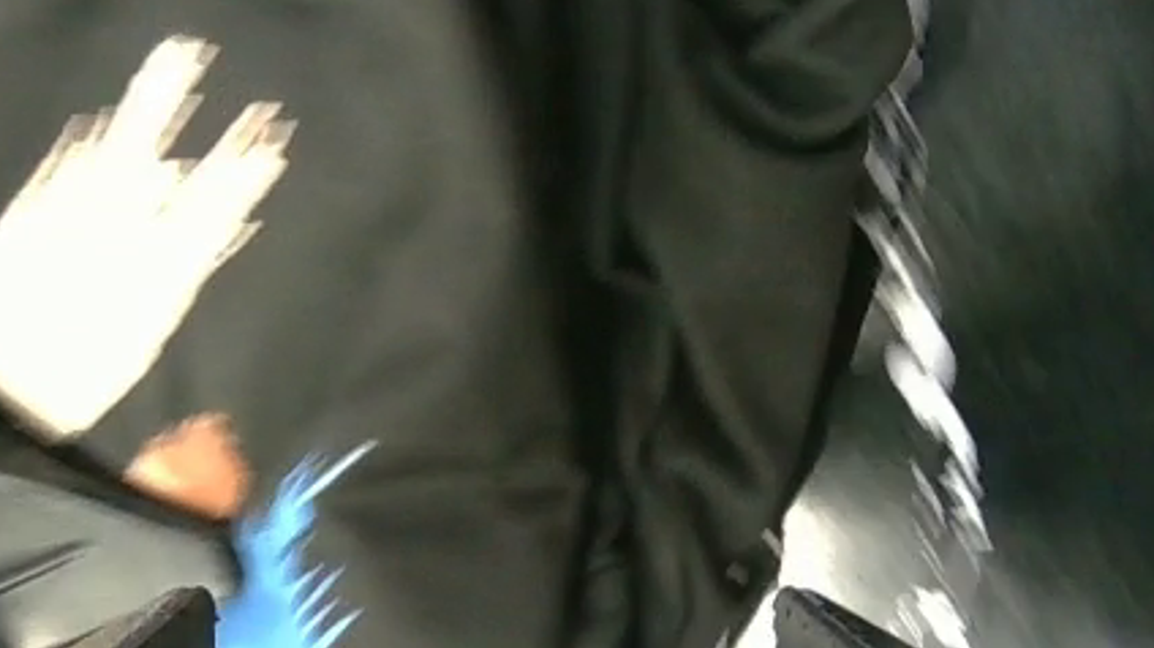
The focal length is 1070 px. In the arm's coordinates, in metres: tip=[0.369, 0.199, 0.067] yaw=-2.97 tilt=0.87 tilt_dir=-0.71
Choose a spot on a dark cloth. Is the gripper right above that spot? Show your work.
Dark cloth: at (581, 55)
Where the gripper would land: (650, 532)
Gap right in the image ≈ -0.012 m
Gap up in the image ≈ 0.078 m
Image right, in the arm's axes = (cos(yaw), sin(yaw)) = (cos(-2.97), sin(-2.97)) = (-0.985, -0.171)
Image up, in the arm's axes = (-sin(yaw), cos(yaw)) = (0.171, -0.985)
Move = gap right × image right + gap up × image up = -0.012 × (-0.985, -0.171) + 0.078 × (0.171, -0.985) = (0.025, -0.075) m
New position = tip + move = (0.369, 0.199) + (0.025, -0.075) = (0.394, 0.124) m
Length of the move = √(0.025² + (-0.075)²) = 0.079 m
Lined up (within 0.02 m)? 0.079 ≥ 0.02, so no
